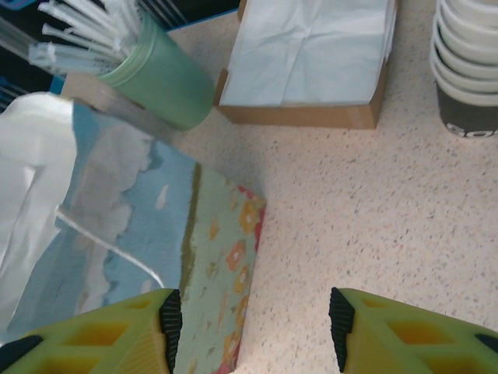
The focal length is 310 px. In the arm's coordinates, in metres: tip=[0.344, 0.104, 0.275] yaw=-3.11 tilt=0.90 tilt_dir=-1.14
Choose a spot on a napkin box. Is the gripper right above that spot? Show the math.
Napkin box: at (311, 117)
Where the gripper would land: (367, 299)
Error right in the picture ≈ -0.033 m
Error up in the picture ≈ 0.209 m
Picture right, in the arm's axes = (cos(yaw), sin(yaw)) = (cos(-3.11), sin(-3.11)) = (-1.000, -0.032)
Picture up, in the arm's axes = (-sin(yaw), cos(yaw)) = (0.032, -1.000)
Move = error right · picture right + error up · picture up = -0.033 · (-1.000, -0.032) + 0.209 · (0.032, -1.000) = (0.040, -0.208) m
New position = tip + move = (0.344, 0.104) + (0.040, -0.208) = (0.384, -0.104) m
Length of the move = √(0.040² + (-0.208)²) = 0.212 m
Lined up (within 0.02 m)? 0.212 ≥ 0.02, so no
